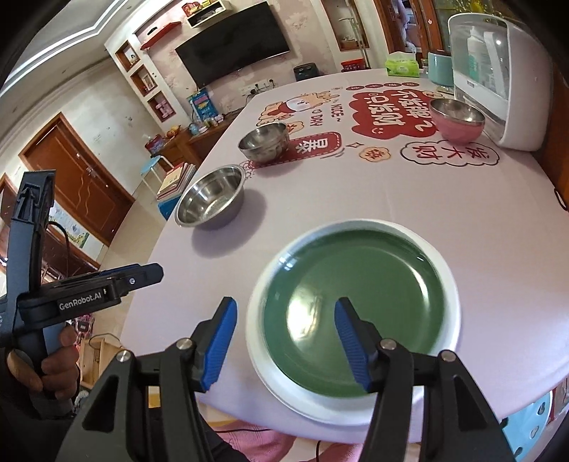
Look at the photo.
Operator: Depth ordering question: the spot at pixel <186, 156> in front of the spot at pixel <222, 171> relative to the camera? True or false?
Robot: False.
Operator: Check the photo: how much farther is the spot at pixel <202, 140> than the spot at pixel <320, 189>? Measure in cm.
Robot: 177.5cm.
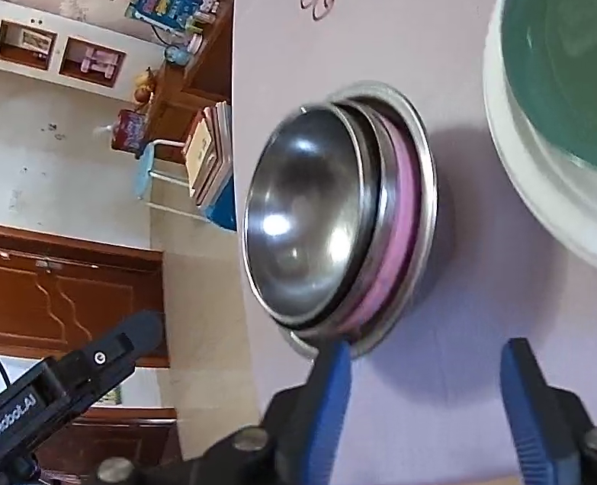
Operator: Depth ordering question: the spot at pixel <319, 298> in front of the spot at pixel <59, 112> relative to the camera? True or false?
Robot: True.
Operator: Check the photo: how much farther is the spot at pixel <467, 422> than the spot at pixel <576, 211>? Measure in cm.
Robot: 5.2cm.
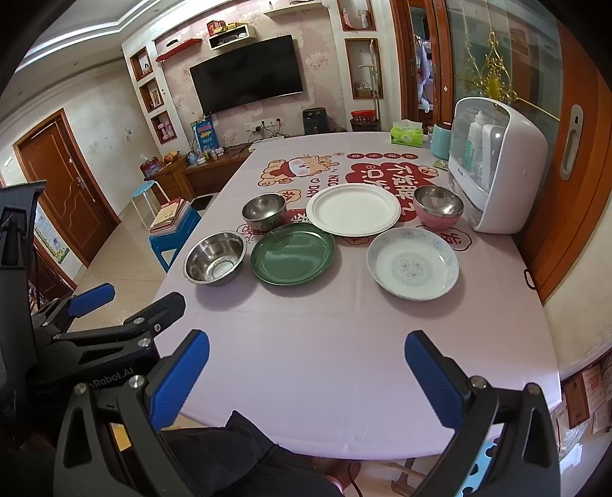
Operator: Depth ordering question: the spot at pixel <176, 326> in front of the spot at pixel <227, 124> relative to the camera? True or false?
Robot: True.
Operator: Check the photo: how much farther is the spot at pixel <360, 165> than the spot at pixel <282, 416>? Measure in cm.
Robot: 44.5cm.
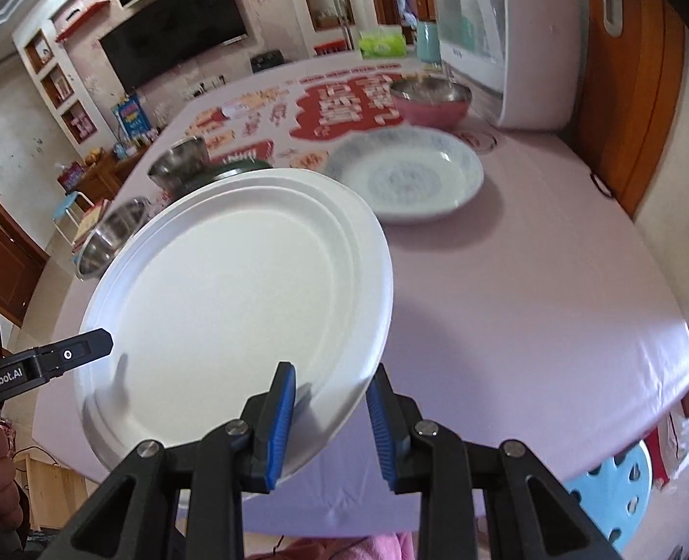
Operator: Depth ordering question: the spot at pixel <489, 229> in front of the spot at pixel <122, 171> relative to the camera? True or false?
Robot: True.
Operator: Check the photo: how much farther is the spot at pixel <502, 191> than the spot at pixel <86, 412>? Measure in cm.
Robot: 18.4cm.
